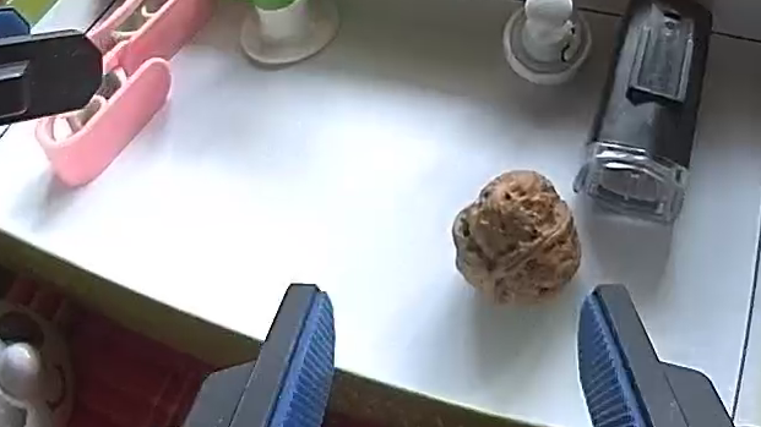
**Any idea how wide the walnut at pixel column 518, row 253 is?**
~27 millimeters

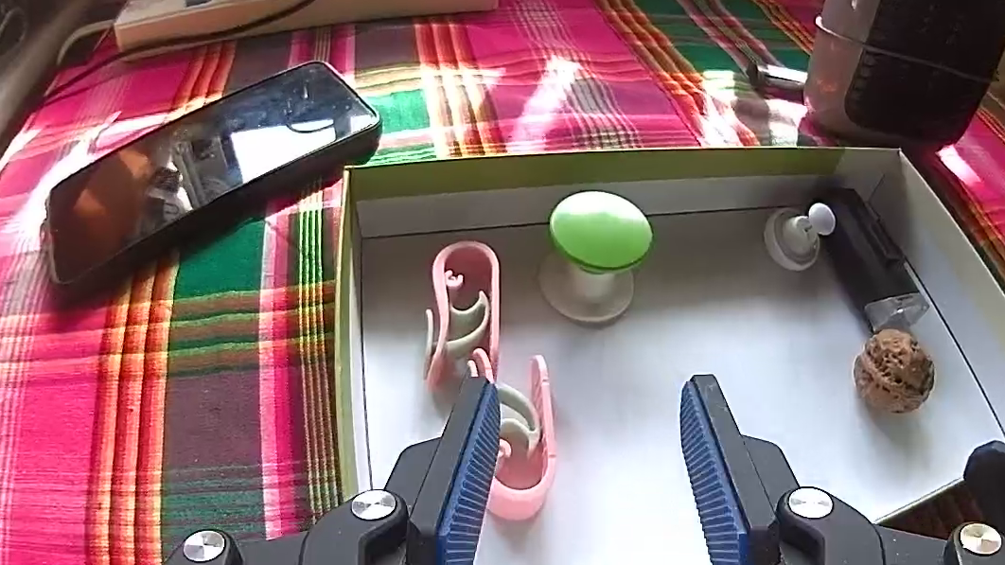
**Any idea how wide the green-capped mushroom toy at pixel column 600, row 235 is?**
~26 millimeters

